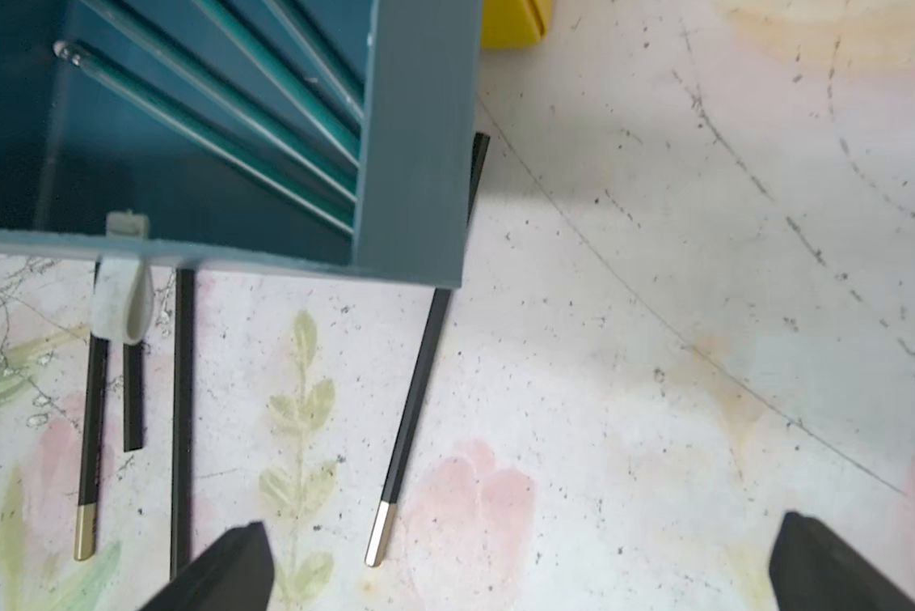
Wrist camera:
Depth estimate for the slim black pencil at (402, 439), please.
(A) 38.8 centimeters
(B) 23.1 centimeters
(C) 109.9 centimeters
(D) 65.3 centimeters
(B)
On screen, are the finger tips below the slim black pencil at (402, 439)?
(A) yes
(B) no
(A)
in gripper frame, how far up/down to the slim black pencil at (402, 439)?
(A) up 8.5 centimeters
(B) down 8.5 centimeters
(B)
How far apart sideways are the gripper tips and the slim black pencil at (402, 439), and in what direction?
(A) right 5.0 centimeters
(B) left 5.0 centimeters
(B)
